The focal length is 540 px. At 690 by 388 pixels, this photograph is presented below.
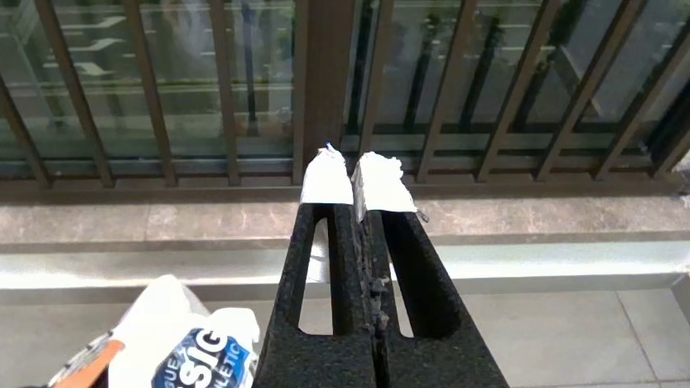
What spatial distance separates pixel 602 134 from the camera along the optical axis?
107.4 cm

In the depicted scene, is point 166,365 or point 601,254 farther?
point 601,254

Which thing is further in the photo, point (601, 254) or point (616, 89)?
point (601, 254)

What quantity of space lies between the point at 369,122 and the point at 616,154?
48.7 cm

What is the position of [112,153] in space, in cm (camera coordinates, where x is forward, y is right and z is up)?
(102.4, -45.5, 8.0)

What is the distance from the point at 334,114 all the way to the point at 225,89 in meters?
0.196

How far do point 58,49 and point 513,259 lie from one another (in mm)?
986

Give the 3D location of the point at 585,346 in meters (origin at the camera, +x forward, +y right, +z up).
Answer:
(1.250, 0.536, -0.339)

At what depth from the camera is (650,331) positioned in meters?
1.291

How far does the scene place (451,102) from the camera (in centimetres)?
97.6

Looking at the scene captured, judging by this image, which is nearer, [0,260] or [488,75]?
[488,75]

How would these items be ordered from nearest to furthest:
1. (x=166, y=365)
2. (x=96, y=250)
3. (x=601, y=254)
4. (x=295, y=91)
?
(x=166, y=365) → (x=295, y=91) → (x=96, y=250) → (x=601, y=254)

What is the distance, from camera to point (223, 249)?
3.550 feet

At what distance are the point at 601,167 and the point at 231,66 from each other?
738 mm

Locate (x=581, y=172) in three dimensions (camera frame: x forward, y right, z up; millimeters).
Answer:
(1130, 479, 45)

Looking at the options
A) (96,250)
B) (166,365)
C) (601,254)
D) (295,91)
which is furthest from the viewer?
(601,254)

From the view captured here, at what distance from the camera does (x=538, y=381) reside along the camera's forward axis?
46.84 inches

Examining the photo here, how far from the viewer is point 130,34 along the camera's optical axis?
2.665ft

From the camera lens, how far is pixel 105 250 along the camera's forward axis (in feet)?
3.452

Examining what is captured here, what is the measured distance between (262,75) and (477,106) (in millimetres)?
392

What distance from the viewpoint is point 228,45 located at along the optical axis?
83.4 centimetres

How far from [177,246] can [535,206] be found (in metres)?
0.737

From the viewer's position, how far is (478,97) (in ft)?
3.196
